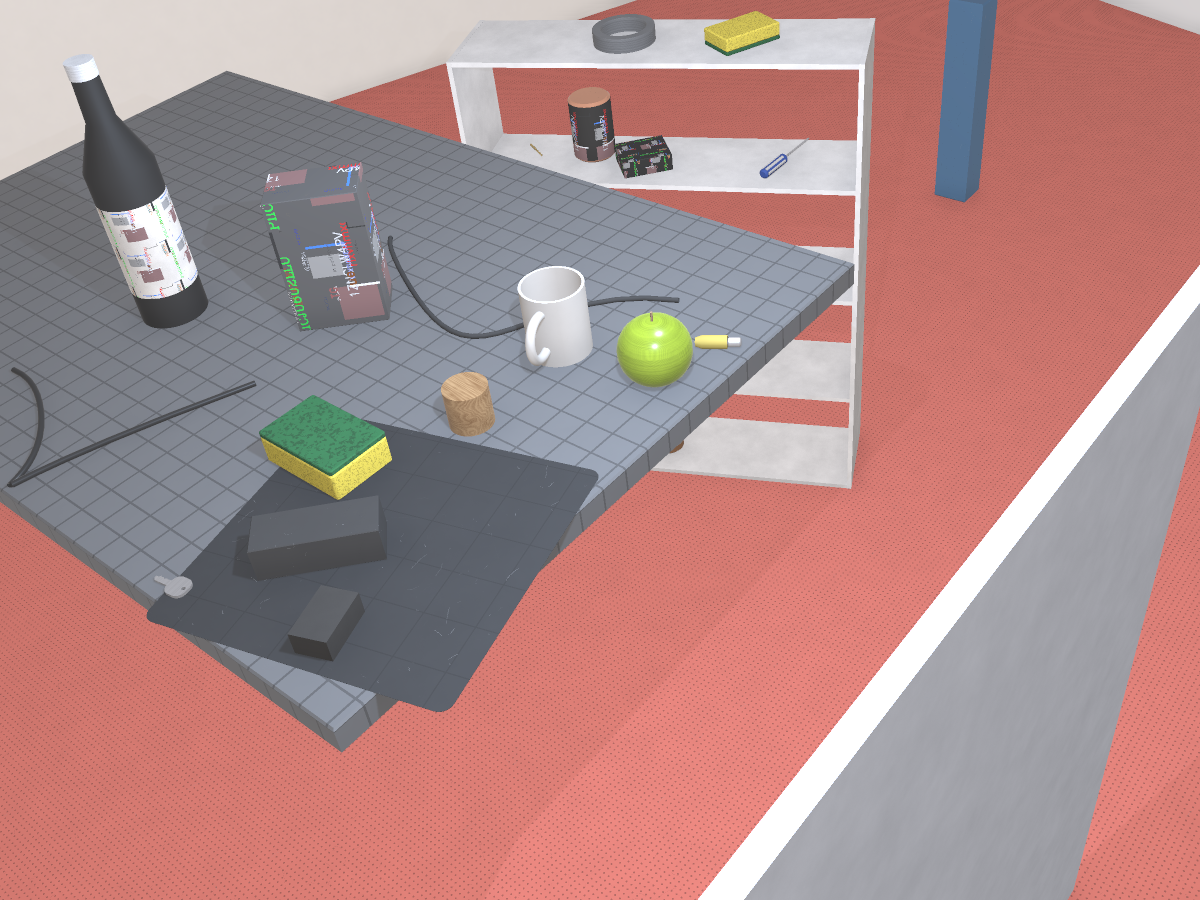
Depth of the cylinder seen at [468, 404] from the viewer? Roughly is fine.
Answer:
47 inches
Depth of the key seen at [175, 586] from the viewer? Roughly is fine.
Answer:
43 inches
Depth of the box seen at [317, 538] from the viewer? Roughly is fine.
Answer:
42 inches
Depth of the spot at [146, 127] from the viewer? Roughly is fine.
Answer:
73 inches
Depth of the block seen at [326, 623] from the viewer? Roughly is fine.
Answer:
40 inches
Depth of the spot at [669, 463] from the viewer? Roughly is fine.
Answer:
100 inches
How far is the spot at [301, 560] from where the picture was taken? Roughly is fine.
Answer:
42 inches
If I'm looking through this camera, how far away is the spot at [945, 297]? Roughly is fine.
Answer:
114 inches
